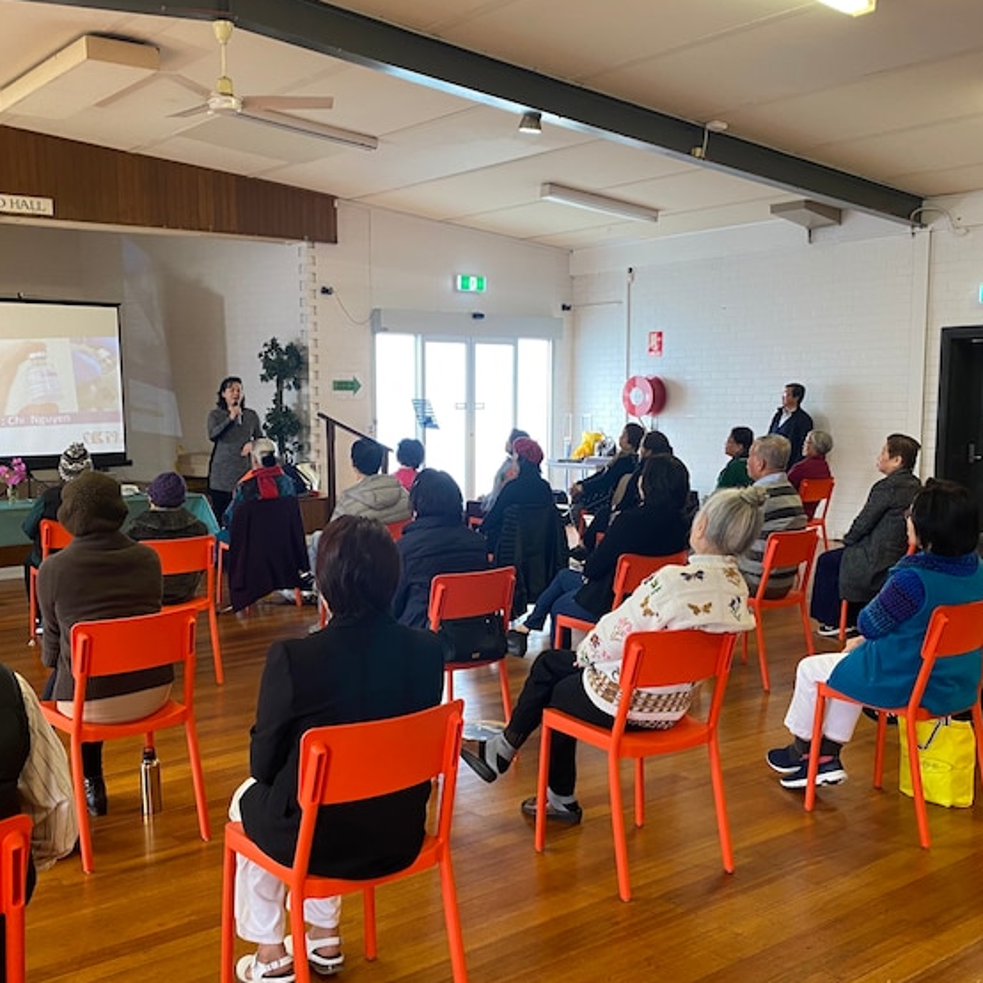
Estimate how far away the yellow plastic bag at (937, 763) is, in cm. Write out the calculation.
Opposite edges: (945, 718), (945, 808)
True size ≈ 30.0 cm
Size in pixels = 808 - 718 = 90 px
Focal length ≈ 1090 px
Distance from the camera = focal length * true size / size in pixels = 1090 * 30.0 / 90 = 363.3 cm
